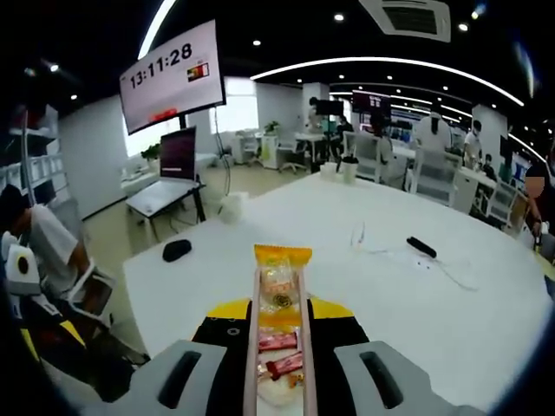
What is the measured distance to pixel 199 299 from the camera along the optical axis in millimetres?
346

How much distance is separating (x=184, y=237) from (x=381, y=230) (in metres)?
0.663

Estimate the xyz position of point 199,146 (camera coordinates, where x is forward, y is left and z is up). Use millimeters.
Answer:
(4125, 2056, 1755)

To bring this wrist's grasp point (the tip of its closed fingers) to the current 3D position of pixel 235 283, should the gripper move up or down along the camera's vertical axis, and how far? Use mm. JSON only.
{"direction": "down", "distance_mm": 103}

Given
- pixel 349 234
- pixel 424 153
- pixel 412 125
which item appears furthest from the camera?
pixel 412 125

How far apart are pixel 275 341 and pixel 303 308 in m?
0.226

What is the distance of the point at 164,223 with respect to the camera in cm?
215.7

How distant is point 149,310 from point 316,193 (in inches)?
30.48

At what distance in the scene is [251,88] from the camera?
4446mm

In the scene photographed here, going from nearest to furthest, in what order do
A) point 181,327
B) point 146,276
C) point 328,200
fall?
1. point 181,327
2. point 146,276
3. point 328,200

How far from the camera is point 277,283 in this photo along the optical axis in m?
0.129

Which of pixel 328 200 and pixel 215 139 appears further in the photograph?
pixel 215 139

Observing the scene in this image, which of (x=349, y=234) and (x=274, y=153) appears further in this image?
(x=274, y=153)

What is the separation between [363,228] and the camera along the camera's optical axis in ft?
1.852

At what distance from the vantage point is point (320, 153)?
12.477 ft

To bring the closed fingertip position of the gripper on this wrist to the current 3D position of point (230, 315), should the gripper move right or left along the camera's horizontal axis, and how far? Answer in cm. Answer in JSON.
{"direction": "left", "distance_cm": 3.7}

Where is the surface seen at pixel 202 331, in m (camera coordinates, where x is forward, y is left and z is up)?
(0.063, 0.034, -0.051)

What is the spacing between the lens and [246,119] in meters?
4.716

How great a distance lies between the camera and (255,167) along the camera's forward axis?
4.279m

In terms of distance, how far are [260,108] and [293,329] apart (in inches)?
227.16

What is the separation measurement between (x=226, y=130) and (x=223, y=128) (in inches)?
4.64

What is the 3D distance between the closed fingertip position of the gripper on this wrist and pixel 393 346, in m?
0.283

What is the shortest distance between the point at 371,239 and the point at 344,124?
3893 mm

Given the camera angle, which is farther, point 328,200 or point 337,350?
point 328,200

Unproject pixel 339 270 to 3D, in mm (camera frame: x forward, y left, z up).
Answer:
(412, -142, -135)

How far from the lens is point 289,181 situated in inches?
129.00

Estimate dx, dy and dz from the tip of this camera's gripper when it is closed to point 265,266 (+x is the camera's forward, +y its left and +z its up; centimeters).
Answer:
(1.3, 2.3, 1.4)
